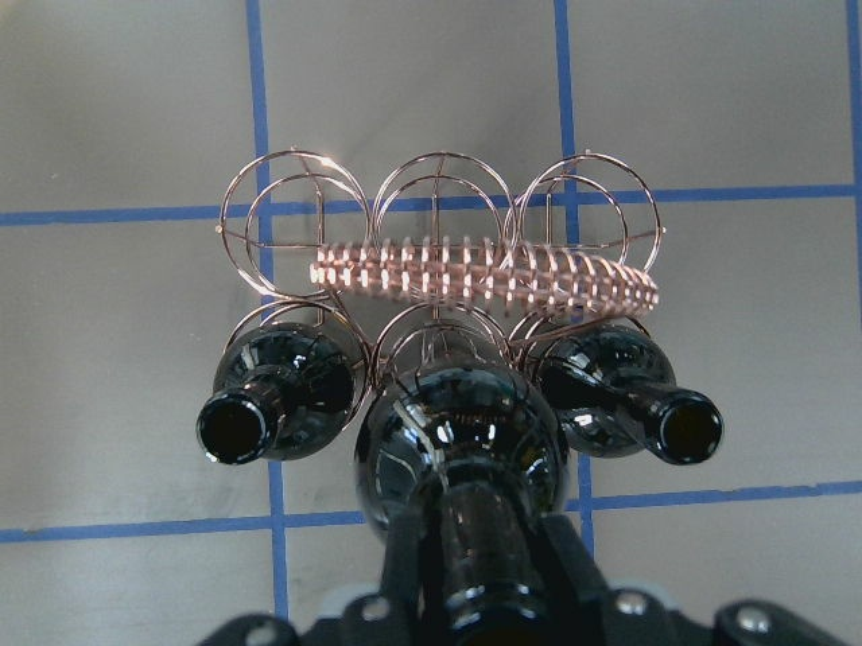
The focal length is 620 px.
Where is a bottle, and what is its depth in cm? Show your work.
Pixel: (606, 377)
Edges: (578, 450), (670, 363)
Apparent size = √((670 − 578)² + (450 − 363)²) = 127 px
Physical size ≈ 6.5 cm
Distance = focal length × physical size ÷ apparent size = 620 × 6.5 ÷ 127 = 31.7 cm
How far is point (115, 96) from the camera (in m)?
0.469
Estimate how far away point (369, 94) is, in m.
0.477
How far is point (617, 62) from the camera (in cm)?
48.6
